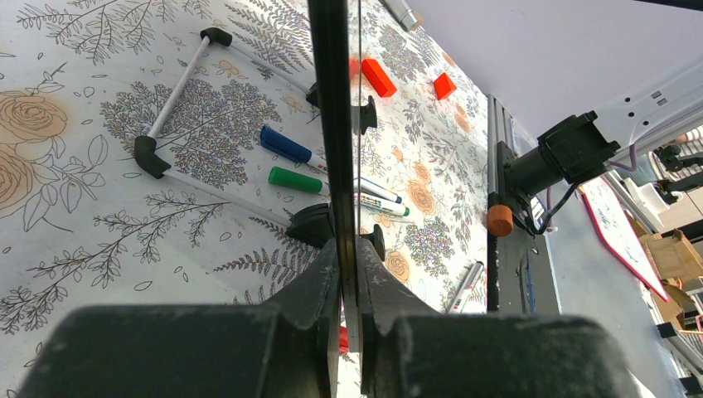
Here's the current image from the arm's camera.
<question>what is distance of the blue marker near x=285, y=145 to the camera
(in centimetres)</question>
<answer>27.0 centimeters.</answer>
<question>The green marker near x=299, y=179 and pixel x=85, y=287: which of them is farther from the lens?</question>
<answer>The green marker near x=299, y=179.</answer>
<question>From where the camera is, is pixel x=362, y=308 the more distant one compared to pixel x=94, y=89? True or false?</question>
<answer>False.</answer>
<question>What depth would a depth sensor at the camera report for pixel x=523, y=220? (in centimetres)</question>
<answer>50.6 centimeters.</answer>
<question>Next, the distance between the blue marker near x=285, y=145 and the green marker near x=299, y=179. (in centimetres)</question>
<answer>2.9 centimeters.</answer>
<question>Which is more close to camera, pixel x=618, y=318 or pixel x=530, y=292?</question>
<answer>Pixel x=530, y=292.</answer>
<question>What distance separates pixel x=618, y=318 from pixel x=530, y=292? (in centimetres)</question>
<answer>29.7 centimeters.</answer>
